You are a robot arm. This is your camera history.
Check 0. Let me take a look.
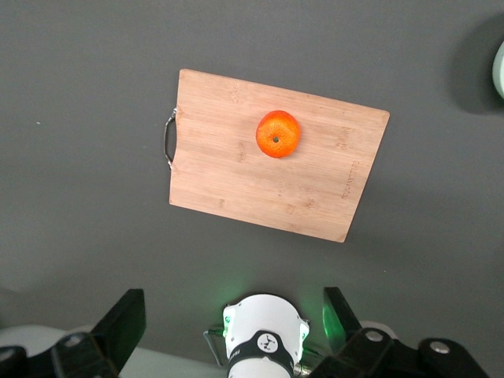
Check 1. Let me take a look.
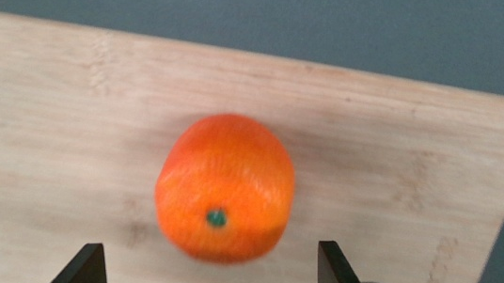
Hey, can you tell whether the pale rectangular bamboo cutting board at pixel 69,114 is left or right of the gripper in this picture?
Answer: Left
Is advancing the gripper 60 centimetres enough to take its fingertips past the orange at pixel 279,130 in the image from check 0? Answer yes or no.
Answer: Yes
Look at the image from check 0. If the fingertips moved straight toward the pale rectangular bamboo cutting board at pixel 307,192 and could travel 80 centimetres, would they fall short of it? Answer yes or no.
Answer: No
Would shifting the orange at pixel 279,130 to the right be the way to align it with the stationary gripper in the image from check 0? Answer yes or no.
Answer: No
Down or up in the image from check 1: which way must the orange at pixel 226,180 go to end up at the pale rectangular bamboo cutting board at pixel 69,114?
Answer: Up
